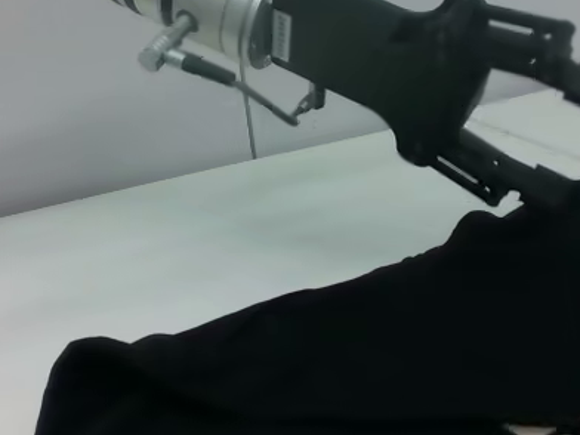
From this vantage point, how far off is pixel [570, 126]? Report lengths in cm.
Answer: The depth is 77.1cm.
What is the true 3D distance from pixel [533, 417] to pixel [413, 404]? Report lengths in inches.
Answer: Roughly 2.0in in a straight line.
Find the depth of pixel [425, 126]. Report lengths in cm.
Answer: Pixel [425, 126] sits about 42.5cm away.
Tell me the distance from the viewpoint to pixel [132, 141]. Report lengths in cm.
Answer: Looks like 76.7cm.
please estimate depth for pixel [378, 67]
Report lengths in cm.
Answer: About 42.1cm from the camera.
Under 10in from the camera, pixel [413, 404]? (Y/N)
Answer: N.
